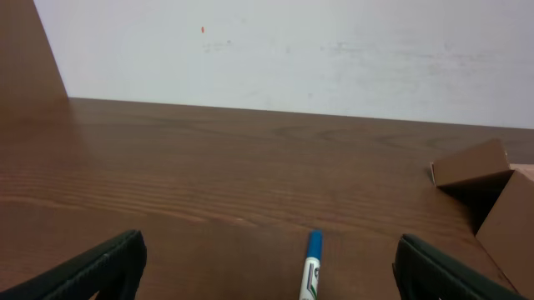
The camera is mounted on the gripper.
Prompt: Is moving up or moving down in the wrist cam view what aims the gripper at the blue marker?
Response: Down.

Prompt: Is the box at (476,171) leftward or rightward of the gripper?
Response: Right.

Prompt: The blue cap - right of the hand or not? Yes or no?
Response: Yes.

Prompt: How much left-right adjustment before the fingers are lined up with the blue marker?
Response: Right 0.044 metres.

Prompt: What depth would a depth sensor at the camera report for the blue marker?
Response: 0.268 metres.

